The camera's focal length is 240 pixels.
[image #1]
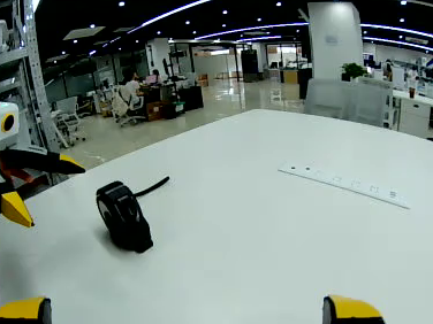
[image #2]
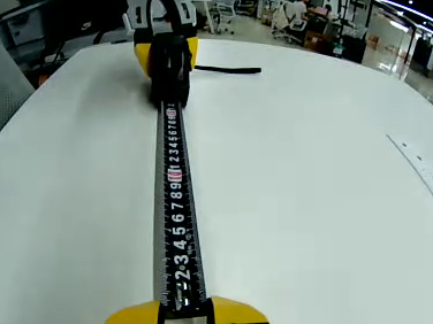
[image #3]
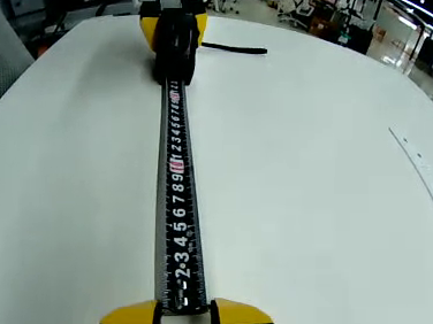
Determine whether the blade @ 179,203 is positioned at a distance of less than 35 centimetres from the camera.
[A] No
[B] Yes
[B]
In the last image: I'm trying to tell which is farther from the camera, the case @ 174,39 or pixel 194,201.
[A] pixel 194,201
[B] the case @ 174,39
[B]
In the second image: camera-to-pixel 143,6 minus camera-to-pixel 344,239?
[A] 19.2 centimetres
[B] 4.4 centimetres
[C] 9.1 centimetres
[C]
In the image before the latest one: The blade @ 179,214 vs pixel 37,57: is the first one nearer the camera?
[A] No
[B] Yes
[B]
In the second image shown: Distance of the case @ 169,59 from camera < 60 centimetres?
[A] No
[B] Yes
[B]
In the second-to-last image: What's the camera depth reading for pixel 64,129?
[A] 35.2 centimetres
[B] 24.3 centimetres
[B]
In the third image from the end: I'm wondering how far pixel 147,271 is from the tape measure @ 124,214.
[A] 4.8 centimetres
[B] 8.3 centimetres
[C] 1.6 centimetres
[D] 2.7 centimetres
[B]
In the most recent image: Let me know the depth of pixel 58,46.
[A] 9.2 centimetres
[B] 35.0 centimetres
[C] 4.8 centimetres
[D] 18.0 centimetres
[B]
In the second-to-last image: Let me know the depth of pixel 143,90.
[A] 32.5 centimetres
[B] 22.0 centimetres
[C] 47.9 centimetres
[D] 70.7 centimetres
[A]
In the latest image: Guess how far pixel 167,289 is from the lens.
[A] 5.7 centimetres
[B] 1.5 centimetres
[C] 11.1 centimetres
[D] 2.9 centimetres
[C]
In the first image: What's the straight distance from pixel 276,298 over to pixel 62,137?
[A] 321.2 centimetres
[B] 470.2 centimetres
[B]
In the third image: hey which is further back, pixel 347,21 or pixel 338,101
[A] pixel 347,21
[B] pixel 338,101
[A]
